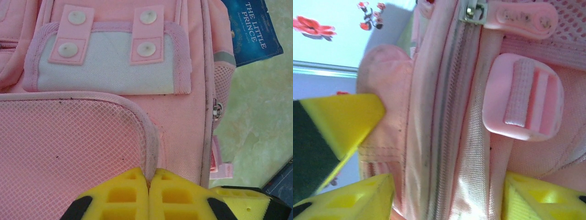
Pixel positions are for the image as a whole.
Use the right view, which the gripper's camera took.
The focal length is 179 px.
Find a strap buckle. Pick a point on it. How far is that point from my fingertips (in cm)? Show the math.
Where the fingertips would meet: pixel (444, 180), depth ≈ 9.3 cm
Strap buckle: pixel (524, 103), depth ≈ 7.3 cm
Ahead = object depth − fingertip depth = 7.3 − 9.3 = -2.0 cm
Right of the fingertips ≈ 3.3 cm
Down from the fingertips ≈ -3.9 cm
Total distance = √(ahead² + right² + down²) = √((-2.0)² + 3.3² + (-3.9)²) = 5.5 cm
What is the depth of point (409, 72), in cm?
10.2
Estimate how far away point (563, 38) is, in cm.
8.1
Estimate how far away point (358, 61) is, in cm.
67.8
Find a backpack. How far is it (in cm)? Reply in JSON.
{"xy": [453, 114], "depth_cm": 8.4}
